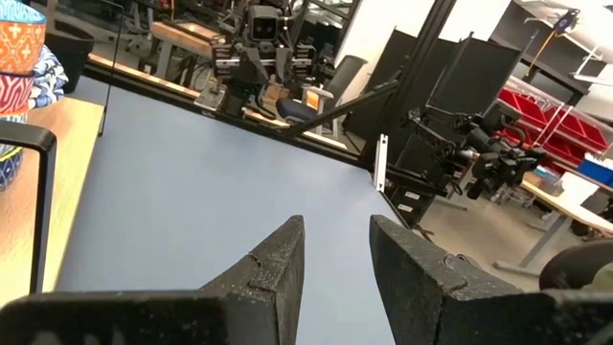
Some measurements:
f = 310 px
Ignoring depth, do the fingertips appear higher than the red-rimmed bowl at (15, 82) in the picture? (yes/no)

no

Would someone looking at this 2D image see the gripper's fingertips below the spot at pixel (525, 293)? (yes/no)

no

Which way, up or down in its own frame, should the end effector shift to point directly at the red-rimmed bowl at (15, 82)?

up

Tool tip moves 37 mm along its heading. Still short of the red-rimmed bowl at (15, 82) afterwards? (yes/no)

yes

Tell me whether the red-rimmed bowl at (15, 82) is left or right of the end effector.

left

